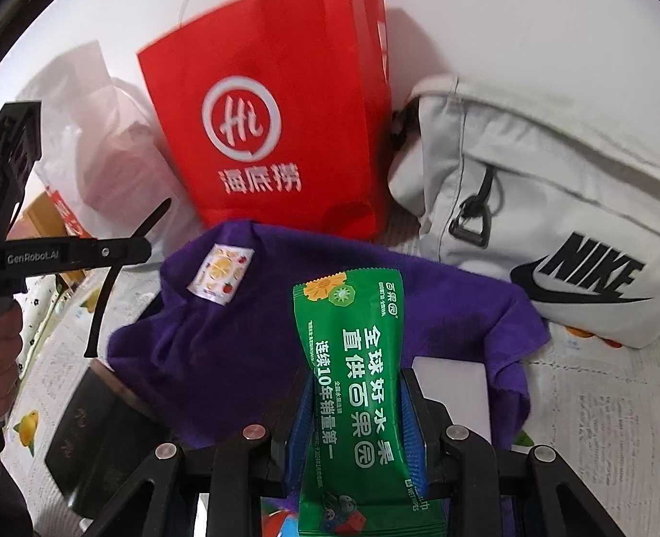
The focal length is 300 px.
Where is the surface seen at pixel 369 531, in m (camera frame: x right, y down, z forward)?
(0.012, 0.092, 0.073)

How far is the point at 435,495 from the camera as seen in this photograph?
0.058 meters

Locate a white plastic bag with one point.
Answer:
[90, 132]

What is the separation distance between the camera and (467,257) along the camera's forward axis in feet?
0.738

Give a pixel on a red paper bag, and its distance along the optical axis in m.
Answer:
(273, 132), 0.240 m

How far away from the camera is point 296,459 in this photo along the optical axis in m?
0.070

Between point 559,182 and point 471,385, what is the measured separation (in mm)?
153

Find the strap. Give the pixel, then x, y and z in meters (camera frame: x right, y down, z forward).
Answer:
(107, 289), at (-0.160, 0.010, 0.168)

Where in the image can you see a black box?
(95, 445)

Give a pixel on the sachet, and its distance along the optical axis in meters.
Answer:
(222, 274), 0.293 meters

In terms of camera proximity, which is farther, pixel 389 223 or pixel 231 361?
pixel 389 223

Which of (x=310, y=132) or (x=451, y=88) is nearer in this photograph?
(x=451, y=88)

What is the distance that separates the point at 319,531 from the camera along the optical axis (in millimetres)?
76

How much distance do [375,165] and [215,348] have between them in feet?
0.716

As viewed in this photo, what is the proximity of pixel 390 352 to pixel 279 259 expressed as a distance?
21.7 centimetres

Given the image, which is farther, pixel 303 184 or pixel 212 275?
pixel 212 275

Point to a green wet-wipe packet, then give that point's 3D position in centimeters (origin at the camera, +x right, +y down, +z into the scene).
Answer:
(355, 373), at (0.9, 4.0, 10.7)

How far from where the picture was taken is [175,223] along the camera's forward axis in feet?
1.146

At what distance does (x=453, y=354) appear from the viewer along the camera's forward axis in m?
0.203

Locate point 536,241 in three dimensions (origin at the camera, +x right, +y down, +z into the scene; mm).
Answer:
(148, -24, 176)

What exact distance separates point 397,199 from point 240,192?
6.41 inches

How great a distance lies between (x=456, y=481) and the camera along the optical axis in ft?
0.179

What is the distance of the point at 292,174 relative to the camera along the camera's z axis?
266 mm
